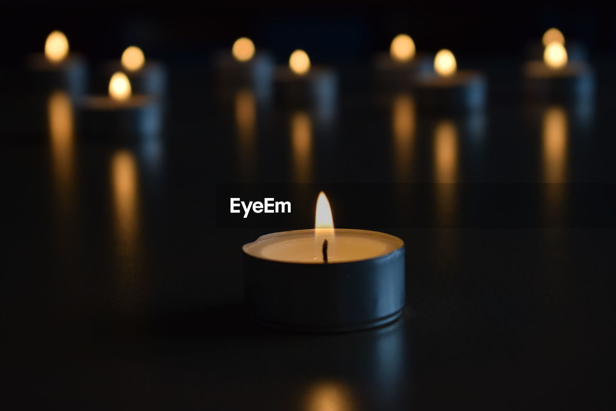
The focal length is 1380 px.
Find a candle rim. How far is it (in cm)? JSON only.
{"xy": [336, 232], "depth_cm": 36.2}
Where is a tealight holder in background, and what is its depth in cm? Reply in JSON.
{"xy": [120, 112], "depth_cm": 58.9}
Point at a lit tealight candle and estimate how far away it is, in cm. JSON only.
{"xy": [325, 277], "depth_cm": 33.2}
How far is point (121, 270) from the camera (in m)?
0.383
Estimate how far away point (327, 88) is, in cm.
69.7
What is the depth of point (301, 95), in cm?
68.7
